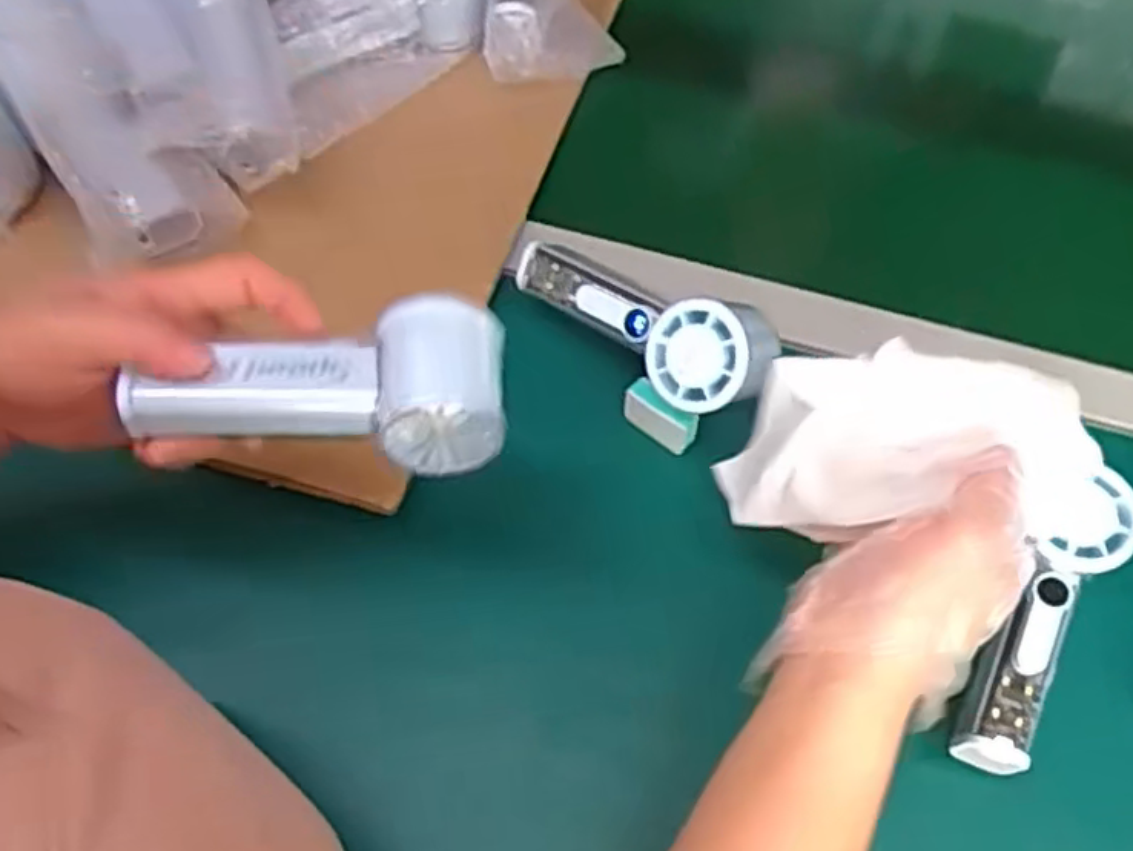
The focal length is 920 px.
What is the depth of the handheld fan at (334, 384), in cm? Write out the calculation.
Endpoints: (114, 387), (502, 387)
Actual size ≈ 16.2 cm
Apparent size = 502 − 114 = 388 px
Distance from the camera = focal length × actual size / apparent size = 920 × 16.2 / 388 = 38.4 cm
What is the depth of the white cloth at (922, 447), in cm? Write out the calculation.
Endpoints: (713, 466), (1101, 461)
Actual size ≈ 17.2 cm
Apparent size = √((1101 − 713)² + (466 − 461)²) = 388 px
Distance from the camera = focal length × actual size / apparent size = 920 × 17.2 / 388 = 40.8 cm
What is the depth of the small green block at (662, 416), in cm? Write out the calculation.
Endpoints: (625, 392), (694, 442)
Actual size ≈ 4.7 cm
Apparent size = √((694 − 625)² + (442 − 392)²) = 85 px
Distance from the camera = focal length × actual size / apparent size = 920 × 4.7 / 85 = 50.9 cm
